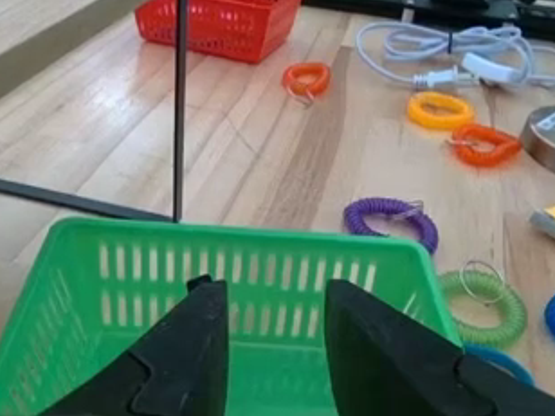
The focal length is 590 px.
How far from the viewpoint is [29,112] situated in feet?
1.436

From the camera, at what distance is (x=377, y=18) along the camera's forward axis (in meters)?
0.697

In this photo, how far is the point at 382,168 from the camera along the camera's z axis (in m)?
0.413

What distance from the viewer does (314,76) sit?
0.532m

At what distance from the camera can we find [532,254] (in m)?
0.349

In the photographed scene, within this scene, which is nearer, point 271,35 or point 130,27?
point 271,35

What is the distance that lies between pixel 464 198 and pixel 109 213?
22.6 centimetres

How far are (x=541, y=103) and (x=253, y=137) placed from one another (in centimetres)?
26.9

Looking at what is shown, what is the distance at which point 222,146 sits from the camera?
417 millimetres

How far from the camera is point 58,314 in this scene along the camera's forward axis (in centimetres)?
22.5

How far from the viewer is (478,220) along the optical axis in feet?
1.219

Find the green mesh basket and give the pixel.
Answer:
[240, 328]

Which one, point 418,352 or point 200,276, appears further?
point 200,276

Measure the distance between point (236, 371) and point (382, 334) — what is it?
187 mm

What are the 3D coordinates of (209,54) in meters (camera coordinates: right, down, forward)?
(-0.066, -0.147, 0.557)

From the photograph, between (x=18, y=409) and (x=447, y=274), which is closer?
(x=18, y=409)

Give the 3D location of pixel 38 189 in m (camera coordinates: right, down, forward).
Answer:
(-0.150, -0.011, 0.353)

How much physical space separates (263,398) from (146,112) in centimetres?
27.6
